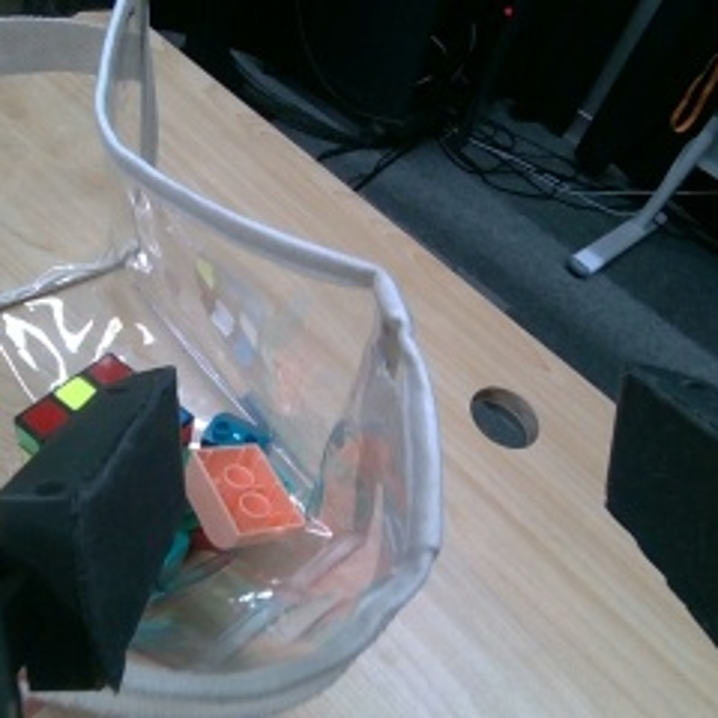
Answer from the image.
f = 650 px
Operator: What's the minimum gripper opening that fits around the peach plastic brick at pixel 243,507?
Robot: About 35 mm across.
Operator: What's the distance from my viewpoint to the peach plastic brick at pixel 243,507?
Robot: About 262 mm from the camera.
